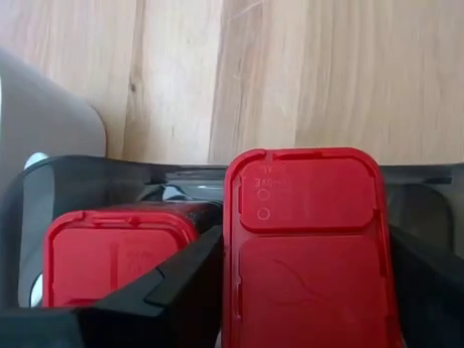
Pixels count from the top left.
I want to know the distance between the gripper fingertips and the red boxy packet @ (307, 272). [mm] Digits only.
23

